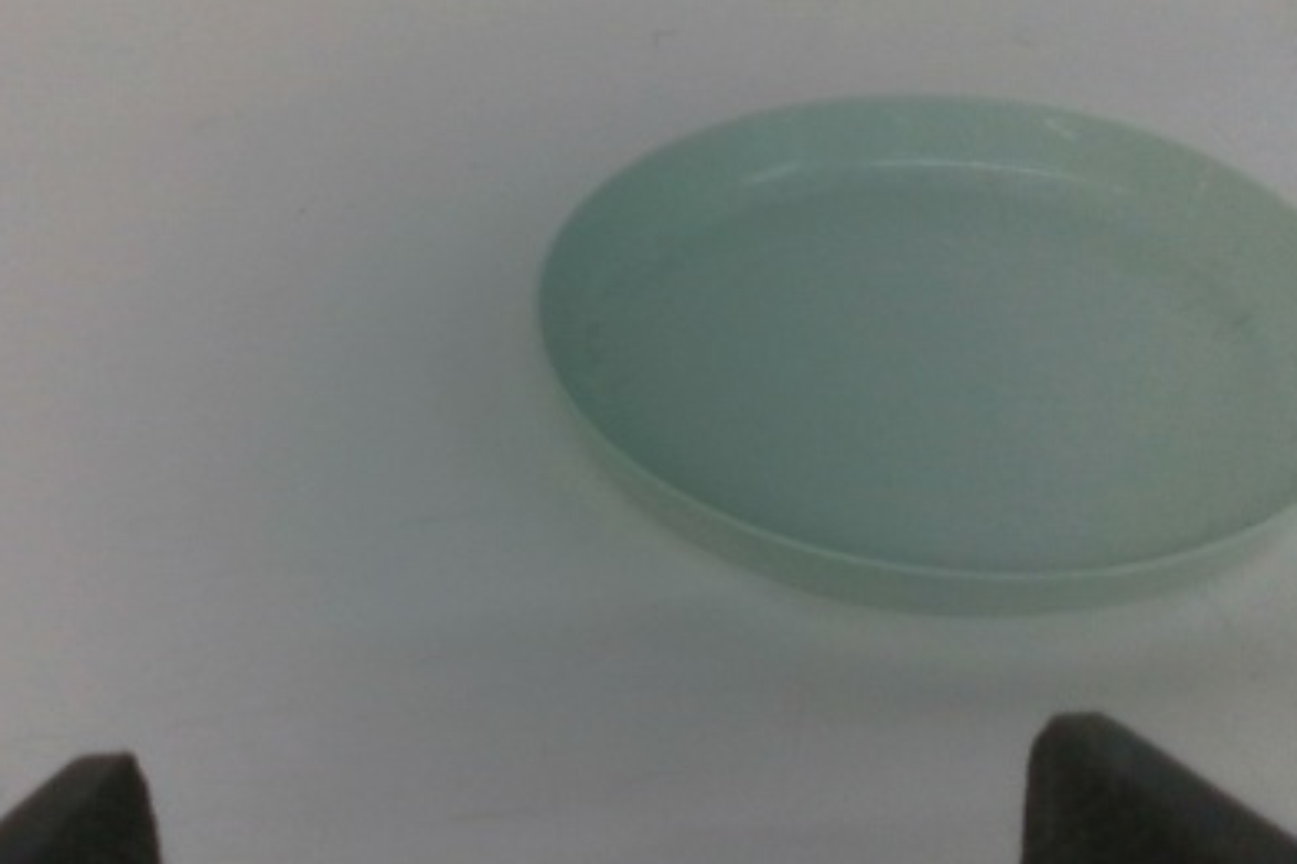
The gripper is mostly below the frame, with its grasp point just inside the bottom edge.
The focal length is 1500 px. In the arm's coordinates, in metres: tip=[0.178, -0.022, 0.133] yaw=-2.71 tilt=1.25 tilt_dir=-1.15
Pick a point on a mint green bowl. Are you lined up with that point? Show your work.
Mint green bowl: pixel (961, 345)
Spot straight below the gripper: below the image
Offset right in the image ≈ 0.096 m
Offset up in the image ≈ 0.223 m
Image right, in the arm's axes = (cos(yaw), sin(yaw)) = (cos(-2.71), sin(-2.71)) = (-0.908, -0.418)
Image up, in the arm's axes = (-sin(yaw), cos(yaw)) = (0.418, -0.908)
Move = offset right · image right + offset up · image up = 0.096 · (-0.908, -0.418) + 0.223 · (0.418, -0.908) = (0.006, -0.243) m
Goal = tip + move = (0.178, -0.022) + (0.006, -0.243) = (0.184, -0.265) m
Distance to move = √(0.006² + (-0.243)²) = 0.243 m
Lined up (within 0.02 m)? 0.243 ≥ 0.02, so no
